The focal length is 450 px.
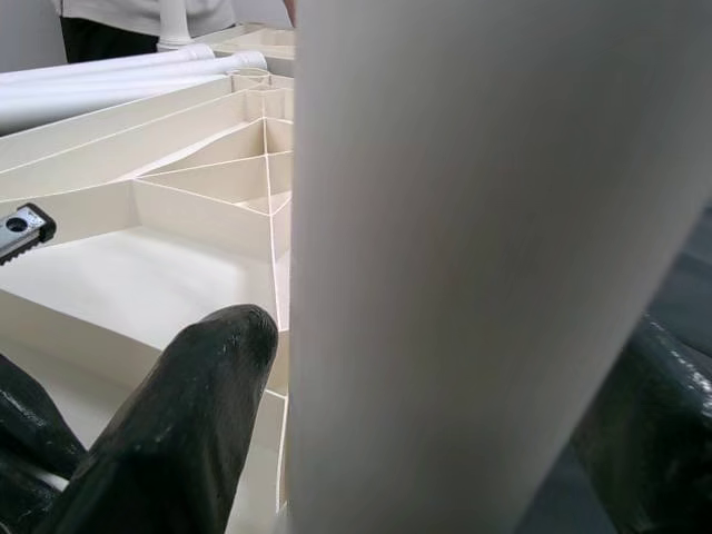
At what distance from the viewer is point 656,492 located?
61mm

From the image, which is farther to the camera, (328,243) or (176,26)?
(176,26)

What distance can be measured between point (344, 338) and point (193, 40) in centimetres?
87.9

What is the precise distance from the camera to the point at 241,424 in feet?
0.241

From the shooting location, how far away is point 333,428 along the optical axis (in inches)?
2.77

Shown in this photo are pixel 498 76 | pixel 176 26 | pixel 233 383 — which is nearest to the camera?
pixel 498 76

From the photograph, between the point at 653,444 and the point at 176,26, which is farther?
the point at 176,26

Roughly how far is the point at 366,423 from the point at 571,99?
4.9 cm

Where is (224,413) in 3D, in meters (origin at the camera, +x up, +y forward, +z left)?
(-0.024, 0.067, 0.020)

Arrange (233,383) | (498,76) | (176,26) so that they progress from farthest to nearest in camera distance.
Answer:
(176,26) → (233,383) → (498,76)

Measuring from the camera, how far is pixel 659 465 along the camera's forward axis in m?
0.061

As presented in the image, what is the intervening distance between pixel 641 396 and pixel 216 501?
61 mm

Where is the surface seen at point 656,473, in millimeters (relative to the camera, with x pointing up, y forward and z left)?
(-30, 61, -39)

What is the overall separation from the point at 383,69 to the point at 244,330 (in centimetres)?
4.9

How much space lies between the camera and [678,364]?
6.4 centimetres

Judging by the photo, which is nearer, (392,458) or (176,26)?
(392,458)

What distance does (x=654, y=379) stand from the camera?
0.206 feet

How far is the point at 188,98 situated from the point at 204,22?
0.502m

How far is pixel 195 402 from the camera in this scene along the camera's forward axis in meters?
0.061

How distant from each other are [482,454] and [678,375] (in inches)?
1.11

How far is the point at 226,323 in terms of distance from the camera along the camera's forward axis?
7.9 cm

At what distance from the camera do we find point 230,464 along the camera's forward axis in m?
0.069

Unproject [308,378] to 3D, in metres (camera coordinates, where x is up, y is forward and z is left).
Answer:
(-0.020, 0.073, 0.009)
